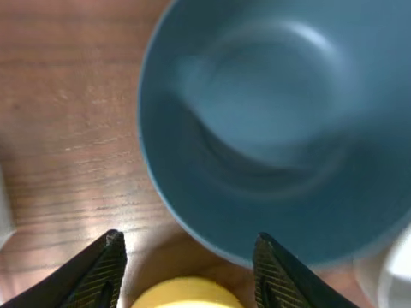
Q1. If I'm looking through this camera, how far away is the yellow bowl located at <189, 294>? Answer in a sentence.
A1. The yellow bowl located at <189, 294> sits 18.3 cm from the camera.

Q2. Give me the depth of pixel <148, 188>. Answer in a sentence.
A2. In this image, the depth of pixel <148, 188> is roughly 19.7 cm.

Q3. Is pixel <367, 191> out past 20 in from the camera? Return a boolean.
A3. false

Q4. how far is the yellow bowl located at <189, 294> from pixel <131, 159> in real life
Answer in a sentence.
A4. Going straight from pixel <131, 159> to the yellow bowl located at <189, 294> covers 9.9 cm.

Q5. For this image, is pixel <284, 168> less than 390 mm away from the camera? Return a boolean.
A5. true

